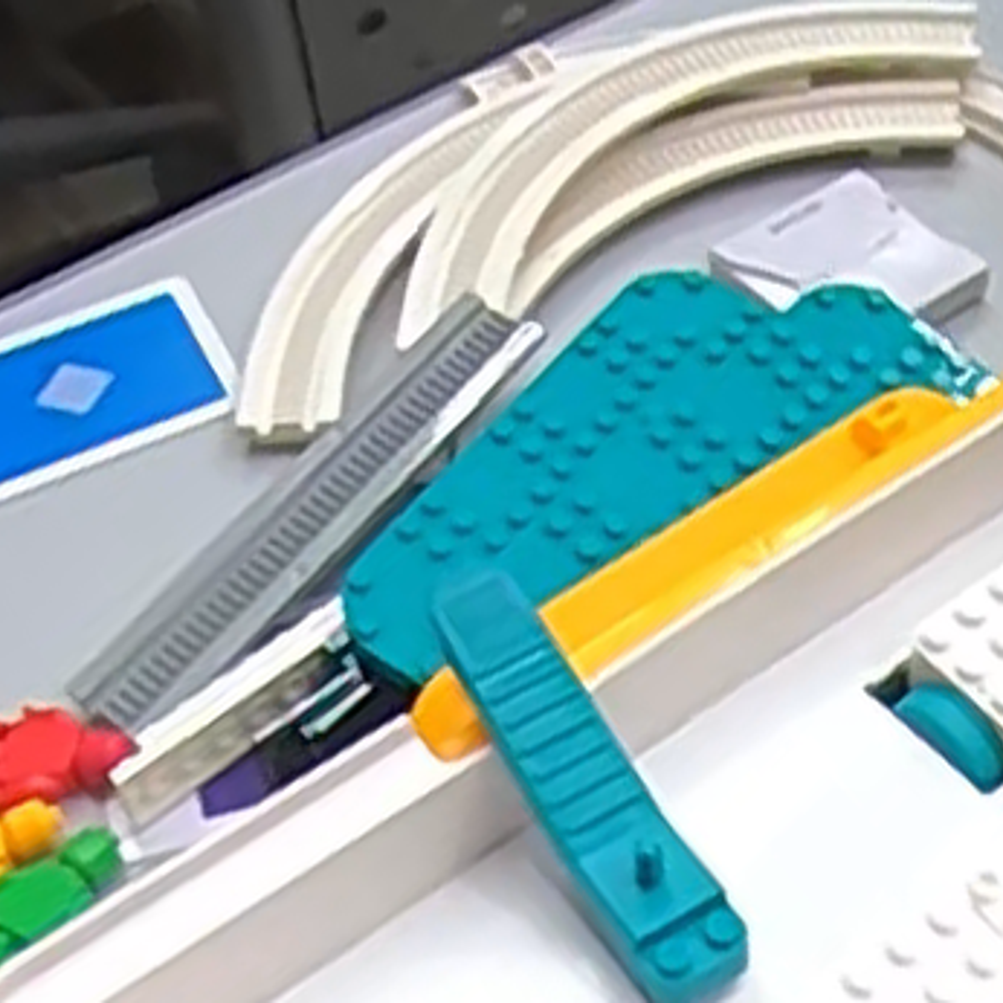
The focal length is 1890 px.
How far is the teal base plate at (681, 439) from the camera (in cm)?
40.2
